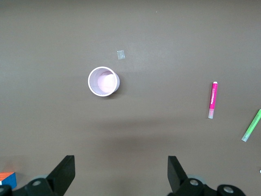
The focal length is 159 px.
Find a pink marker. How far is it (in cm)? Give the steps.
Pixel: (212, 99)
Edges: (210, 118), (215, 81)
Span in the image = √((215 - 210)² + (118 - 81)²) = 37 px
Actual span ≈ 13.3 cm
Depth = focal length · actual span / span in the image = 159 · 13.3 / 37 = 57.2 cm
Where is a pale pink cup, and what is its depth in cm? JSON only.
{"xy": [103, 81], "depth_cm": 56.3}
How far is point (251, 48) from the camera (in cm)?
54.0
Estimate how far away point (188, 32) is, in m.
0.54
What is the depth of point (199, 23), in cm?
53.8
